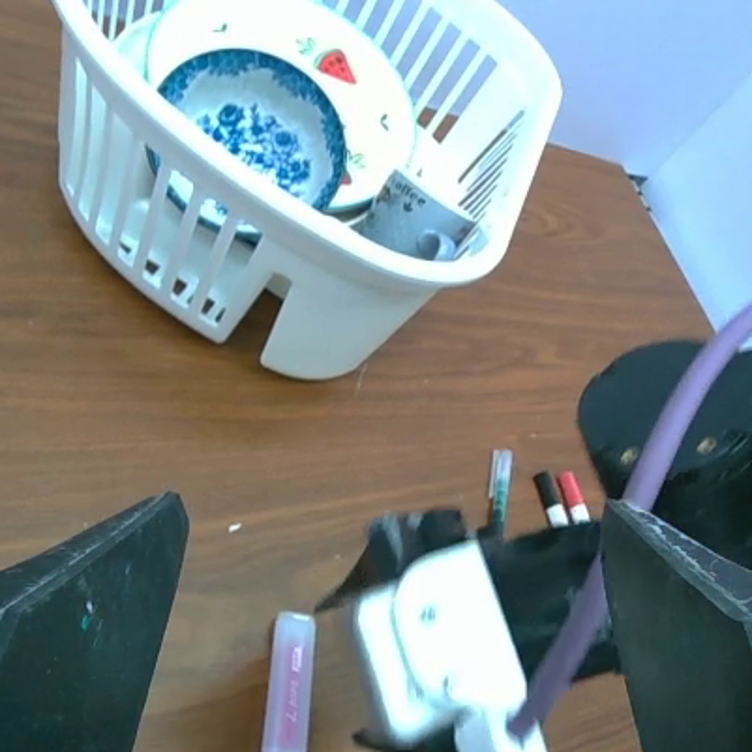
Q: lateral offset of the pink marker at [295, 634] from the end effector's fingertips. Reply in plain English.
Something like 66 mm to the left.
Is the pink marker at [295, 634] beyond where the jaws end up after a 200 mm advance along their pointing direction?
No
